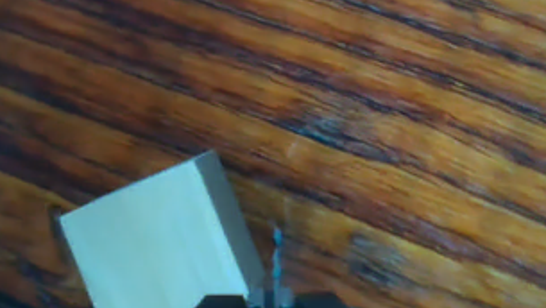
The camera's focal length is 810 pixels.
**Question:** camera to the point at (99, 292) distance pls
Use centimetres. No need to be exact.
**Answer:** 32 centimetres or so.

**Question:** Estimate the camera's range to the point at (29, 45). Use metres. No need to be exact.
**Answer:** Somewhere near 0.37 metres.

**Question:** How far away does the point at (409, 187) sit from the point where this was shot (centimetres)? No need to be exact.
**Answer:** It's roughly 36 centimetres from the lens.

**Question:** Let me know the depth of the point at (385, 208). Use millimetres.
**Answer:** It's 361 millimetres away.

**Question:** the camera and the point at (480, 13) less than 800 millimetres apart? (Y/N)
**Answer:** Y

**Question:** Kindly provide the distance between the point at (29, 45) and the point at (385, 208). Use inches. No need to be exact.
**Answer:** My estimate is 7 inches.

